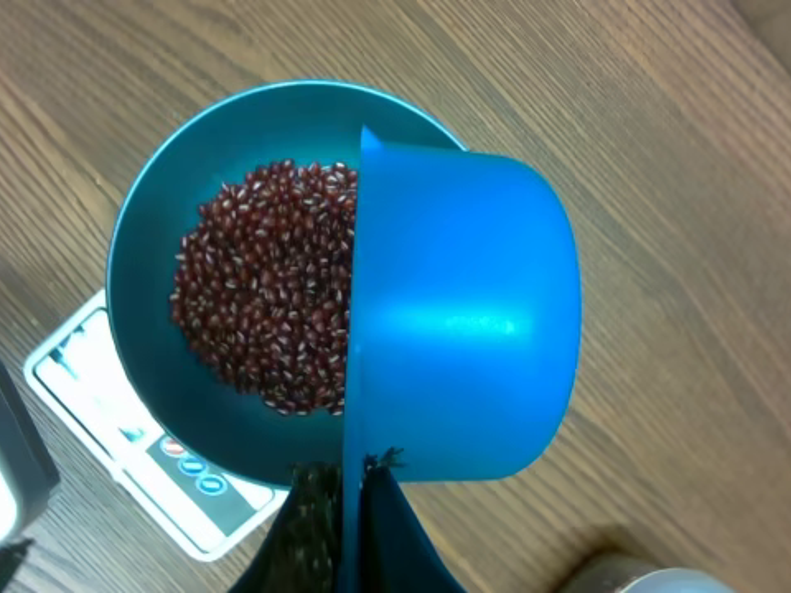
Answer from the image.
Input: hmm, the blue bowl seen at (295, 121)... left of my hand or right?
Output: left
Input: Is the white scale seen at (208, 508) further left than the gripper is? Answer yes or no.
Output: yes
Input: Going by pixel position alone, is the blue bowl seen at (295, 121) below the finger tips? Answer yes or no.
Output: no
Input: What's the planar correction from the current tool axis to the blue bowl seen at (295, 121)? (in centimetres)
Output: left 3 cm / up 4 cm
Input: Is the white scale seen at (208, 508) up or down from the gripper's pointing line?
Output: down
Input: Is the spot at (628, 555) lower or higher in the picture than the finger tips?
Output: lower
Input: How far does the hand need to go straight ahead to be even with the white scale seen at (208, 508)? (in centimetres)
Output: approx. 15 cm
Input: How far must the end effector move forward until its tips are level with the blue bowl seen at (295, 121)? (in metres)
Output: approx. 0.18 m
